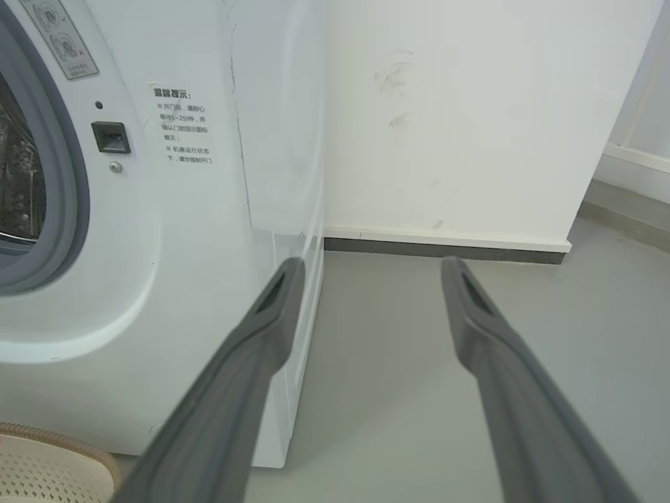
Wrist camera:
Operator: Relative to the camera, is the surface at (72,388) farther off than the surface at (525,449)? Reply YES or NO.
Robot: YES
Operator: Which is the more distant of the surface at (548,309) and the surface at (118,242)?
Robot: the surface at (548,309)
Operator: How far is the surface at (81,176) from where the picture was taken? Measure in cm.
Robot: 28.9 cm
